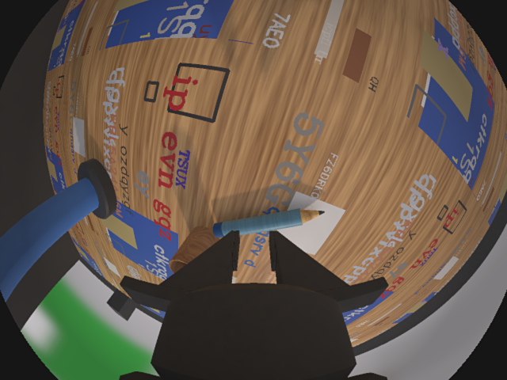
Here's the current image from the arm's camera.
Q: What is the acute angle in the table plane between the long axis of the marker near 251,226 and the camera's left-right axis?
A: About 18 deg.
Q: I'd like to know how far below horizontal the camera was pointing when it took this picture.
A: About 63 deg.
